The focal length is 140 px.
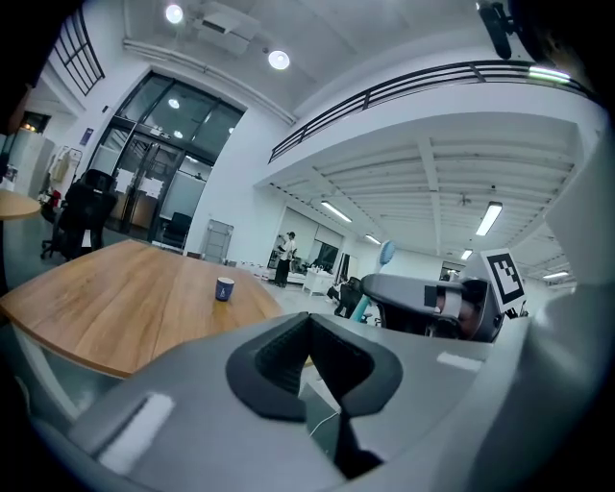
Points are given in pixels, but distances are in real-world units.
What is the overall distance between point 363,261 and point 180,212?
6.962 metres

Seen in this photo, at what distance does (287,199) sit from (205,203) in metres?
2.434

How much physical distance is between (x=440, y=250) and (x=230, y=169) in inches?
274.08

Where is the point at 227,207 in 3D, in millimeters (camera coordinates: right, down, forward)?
(-2109, -984, 3501)

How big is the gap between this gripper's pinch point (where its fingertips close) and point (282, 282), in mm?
4464

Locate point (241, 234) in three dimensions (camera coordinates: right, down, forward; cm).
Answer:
(-182.1, -25.5, 384.2)

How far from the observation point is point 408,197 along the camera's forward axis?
231.1cm

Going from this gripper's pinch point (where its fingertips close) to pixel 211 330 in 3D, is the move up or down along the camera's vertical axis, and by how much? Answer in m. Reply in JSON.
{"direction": "down", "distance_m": 0.215}

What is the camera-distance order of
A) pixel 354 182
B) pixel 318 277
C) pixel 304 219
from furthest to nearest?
pixel 304 219 > pixel 318 277 > pixel 354 182

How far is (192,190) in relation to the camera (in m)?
3.159

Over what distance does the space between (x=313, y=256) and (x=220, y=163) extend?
4.499m

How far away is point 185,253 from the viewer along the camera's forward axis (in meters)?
3.018

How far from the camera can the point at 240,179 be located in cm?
358.8

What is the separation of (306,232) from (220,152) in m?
3.843

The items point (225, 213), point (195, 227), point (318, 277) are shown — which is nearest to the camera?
point (195, 227)

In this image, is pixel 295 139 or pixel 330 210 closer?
pixel 295 139

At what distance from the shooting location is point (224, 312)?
0.484 meters

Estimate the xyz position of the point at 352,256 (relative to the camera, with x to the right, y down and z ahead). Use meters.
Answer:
(2.111, 0.561, 6.546)

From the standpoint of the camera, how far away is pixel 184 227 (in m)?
3.015

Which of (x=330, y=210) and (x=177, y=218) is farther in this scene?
(x=330, y=210)

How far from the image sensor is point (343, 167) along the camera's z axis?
2304mm

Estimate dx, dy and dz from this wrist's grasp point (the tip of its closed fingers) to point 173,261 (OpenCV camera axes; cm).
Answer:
(-84.9, 5.9, 61.0)

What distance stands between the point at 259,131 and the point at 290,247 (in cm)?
368.6

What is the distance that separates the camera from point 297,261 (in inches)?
212.12

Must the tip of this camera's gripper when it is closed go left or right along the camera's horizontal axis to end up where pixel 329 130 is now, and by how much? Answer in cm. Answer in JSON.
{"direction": "right", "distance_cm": 29.8}

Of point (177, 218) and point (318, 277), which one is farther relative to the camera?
point (318, 277)

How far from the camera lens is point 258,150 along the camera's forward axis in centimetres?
372.1
